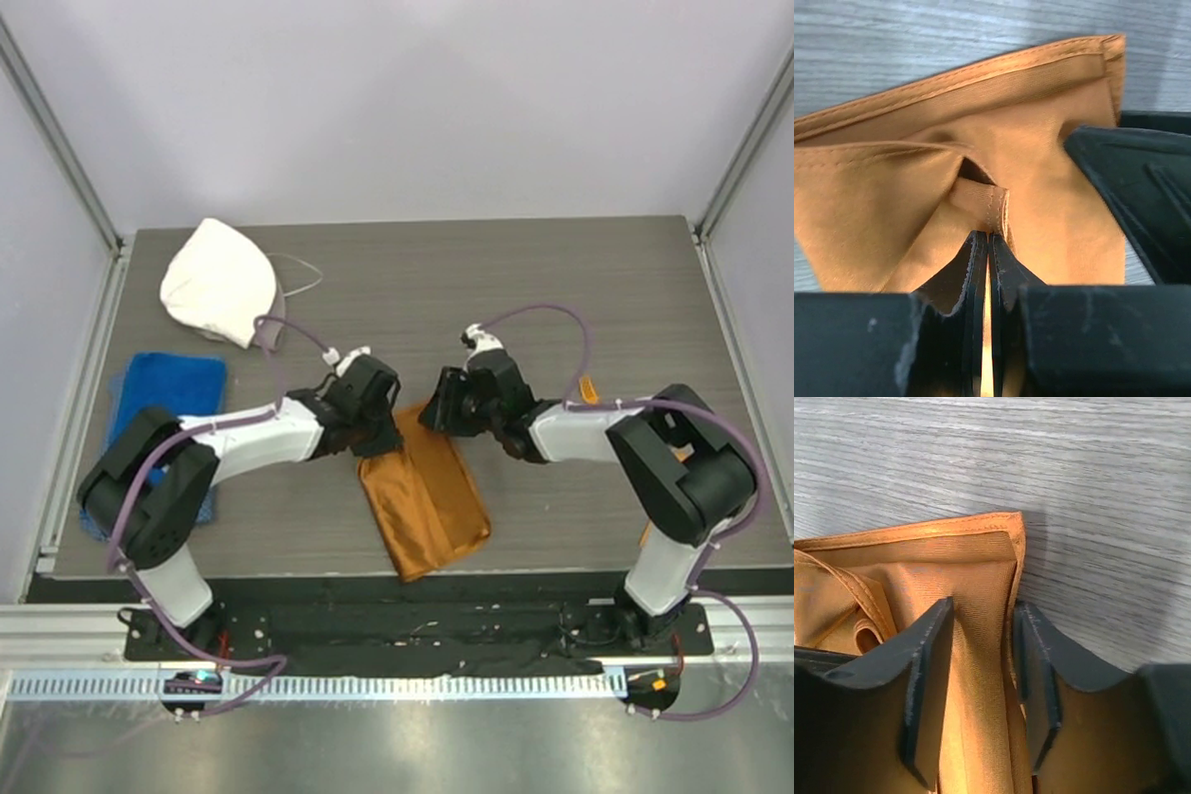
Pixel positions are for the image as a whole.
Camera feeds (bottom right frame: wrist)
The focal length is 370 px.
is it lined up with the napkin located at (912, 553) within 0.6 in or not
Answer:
No
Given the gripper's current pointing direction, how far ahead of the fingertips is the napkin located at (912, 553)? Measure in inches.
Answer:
About 1.5 in along the axis.
